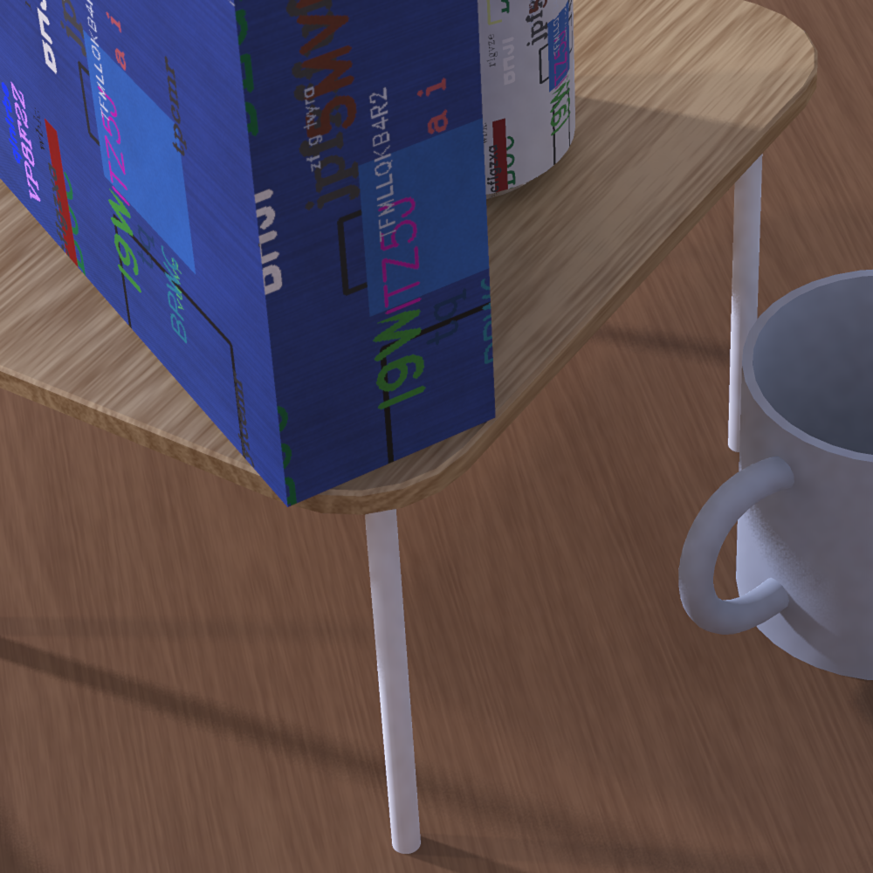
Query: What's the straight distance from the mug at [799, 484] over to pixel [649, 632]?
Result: About 80 mm, straight-line.
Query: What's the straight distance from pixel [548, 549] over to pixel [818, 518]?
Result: About 110 mm, straight-line.
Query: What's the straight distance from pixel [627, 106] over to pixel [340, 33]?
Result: About 209 mm, straight-line.
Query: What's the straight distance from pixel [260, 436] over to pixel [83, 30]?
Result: About 106 mm, straight-line.
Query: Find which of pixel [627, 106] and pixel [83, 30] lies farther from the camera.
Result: My answer is pixel [627, 106].
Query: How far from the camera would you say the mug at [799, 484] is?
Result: The camera is 827 mm from the mug at [799, 484].
